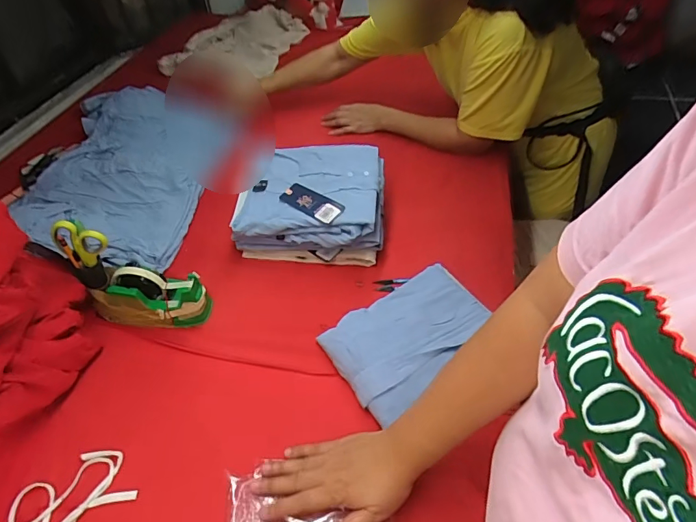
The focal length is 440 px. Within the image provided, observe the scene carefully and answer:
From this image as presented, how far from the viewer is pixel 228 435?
1.912 feet

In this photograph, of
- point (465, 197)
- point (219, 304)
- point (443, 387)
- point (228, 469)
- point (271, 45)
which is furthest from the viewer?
point (271, 45)

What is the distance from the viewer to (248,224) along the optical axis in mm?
743

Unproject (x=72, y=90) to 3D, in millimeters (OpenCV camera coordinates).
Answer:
(-959, -593, 1472)

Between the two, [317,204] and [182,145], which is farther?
[182,145]

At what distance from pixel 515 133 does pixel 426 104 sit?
36.0 centimetres

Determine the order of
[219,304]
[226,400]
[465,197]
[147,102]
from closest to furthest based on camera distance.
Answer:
[226,400] → [219,304] → [465,197] → [147,102]

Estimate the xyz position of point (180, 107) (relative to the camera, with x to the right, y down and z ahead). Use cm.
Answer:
(-42.2, -38.7, 108.5)

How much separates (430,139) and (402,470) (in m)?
0.800

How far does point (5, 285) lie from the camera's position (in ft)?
1.668

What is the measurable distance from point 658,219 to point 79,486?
65.5 centimetres

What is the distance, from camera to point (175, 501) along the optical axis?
0.532 meters

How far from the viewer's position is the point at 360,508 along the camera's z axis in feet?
1.614

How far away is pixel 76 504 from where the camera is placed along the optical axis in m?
0.518

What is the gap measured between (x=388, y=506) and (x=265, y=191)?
1.755ft

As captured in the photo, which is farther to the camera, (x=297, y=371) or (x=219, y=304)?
(x=219, y=304)

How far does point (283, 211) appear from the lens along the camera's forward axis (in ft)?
2.486

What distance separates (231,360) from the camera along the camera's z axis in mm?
658

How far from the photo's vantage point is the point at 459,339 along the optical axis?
0.656m

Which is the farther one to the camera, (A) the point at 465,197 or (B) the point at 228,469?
(A) the point at 465,197

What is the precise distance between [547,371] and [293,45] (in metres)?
1.387

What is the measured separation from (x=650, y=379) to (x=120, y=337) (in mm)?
689

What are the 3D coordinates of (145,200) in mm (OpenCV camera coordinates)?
(-412, -123, 870)
